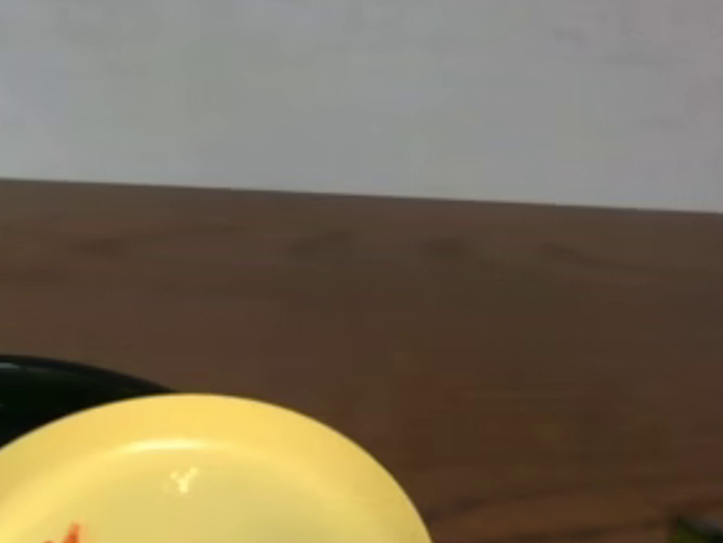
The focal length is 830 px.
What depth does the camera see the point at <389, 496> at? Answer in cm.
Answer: approximately 28.2 centimeters
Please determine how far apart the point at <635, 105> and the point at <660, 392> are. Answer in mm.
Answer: approximately 248 millimeters
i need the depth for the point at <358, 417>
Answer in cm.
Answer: approximately 39.1 centimeters
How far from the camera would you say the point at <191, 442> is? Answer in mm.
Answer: approximately 315 millimeters
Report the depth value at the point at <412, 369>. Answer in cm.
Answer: approximately 43.3 centimeters
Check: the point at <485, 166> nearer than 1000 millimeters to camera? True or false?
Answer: true
